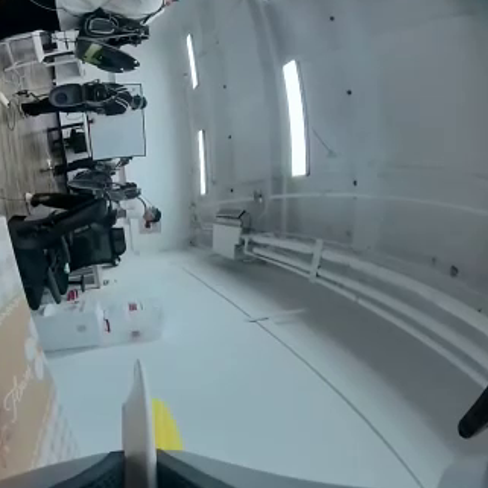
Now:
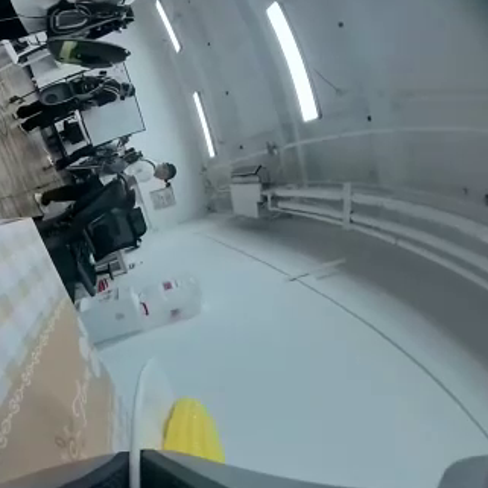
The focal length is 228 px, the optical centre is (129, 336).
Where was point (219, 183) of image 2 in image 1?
[204, 220]
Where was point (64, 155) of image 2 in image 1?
[64, 162]
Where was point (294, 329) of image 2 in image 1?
[244, 366]
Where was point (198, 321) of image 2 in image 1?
[157, 345]
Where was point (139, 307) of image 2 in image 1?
[101, 323]
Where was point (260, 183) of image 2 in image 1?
[241, 227]
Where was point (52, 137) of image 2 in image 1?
[56, 142]
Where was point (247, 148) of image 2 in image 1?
[236, 192]
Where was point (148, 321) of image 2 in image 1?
[108, 337]
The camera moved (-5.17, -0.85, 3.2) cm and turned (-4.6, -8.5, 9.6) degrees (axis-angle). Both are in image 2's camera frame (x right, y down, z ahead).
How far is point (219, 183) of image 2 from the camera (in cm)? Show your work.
Match in image 1: (204, 220)
Lens distortion: too large to triangulate
Depth by eye ≈ 386.6 cm
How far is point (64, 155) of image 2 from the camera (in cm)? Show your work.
Match in image 1: (64, 162)
Lens distortion: too large to triangulate
Depth by eye ≈ 336.7 cm
